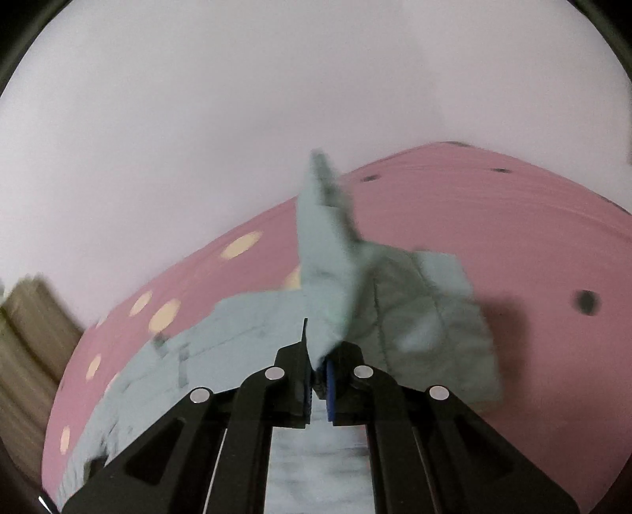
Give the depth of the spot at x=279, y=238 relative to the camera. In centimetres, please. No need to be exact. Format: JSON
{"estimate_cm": 56}

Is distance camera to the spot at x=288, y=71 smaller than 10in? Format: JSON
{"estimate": false}

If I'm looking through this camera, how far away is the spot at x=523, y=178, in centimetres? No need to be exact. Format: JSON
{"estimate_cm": 38}

